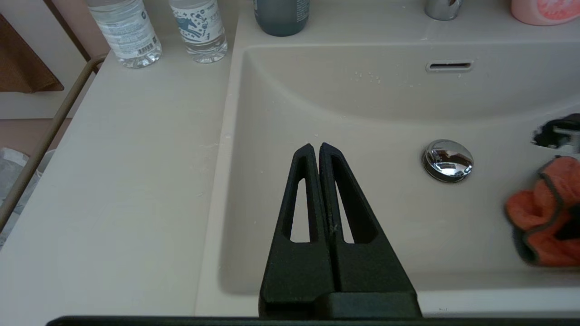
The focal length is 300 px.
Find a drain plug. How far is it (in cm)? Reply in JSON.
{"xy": [447, 160], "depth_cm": 42.5}
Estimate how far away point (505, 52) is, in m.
0.40
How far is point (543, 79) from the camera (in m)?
0.42
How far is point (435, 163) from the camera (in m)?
0.42
